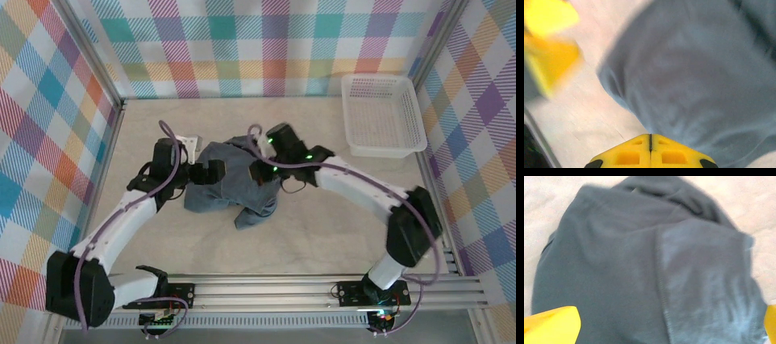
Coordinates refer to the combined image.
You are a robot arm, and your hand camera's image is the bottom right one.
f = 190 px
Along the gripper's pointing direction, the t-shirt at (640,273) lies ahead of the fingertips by nine centimetres.
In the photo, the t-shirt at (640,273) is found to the left of the gripper.
